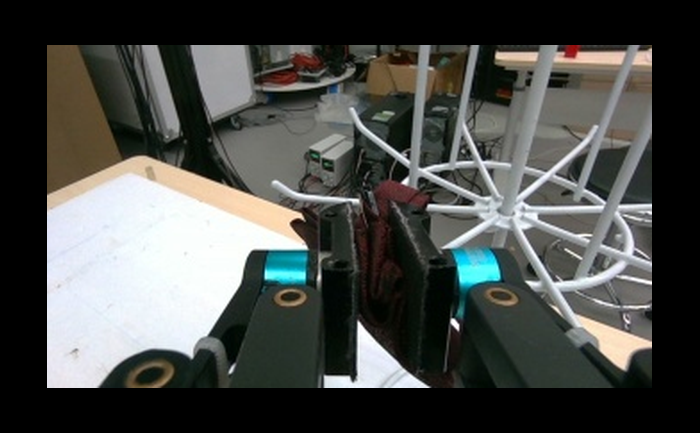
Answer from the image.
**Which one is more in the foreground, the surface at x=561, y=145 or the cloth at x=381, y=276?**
cloth at x=381, y=276

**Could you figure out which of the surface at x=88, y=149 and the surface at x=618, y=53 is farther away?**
surface at x=88, y=149

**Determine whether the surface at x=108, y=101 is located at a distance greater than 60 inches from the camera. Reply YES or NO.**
YES

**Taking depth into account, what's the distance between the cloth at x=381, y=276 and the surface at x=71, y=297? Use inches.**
18.2

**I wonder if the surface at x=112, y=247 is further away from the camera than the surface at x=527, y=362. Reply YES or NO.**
YES

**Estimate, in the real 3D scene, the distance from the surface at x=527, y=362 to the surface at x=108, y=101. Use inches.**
106.5

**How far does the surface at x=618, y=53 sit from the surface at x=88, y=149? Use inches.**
84.9

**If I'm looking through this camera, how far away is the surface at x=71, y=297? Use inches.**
16.5

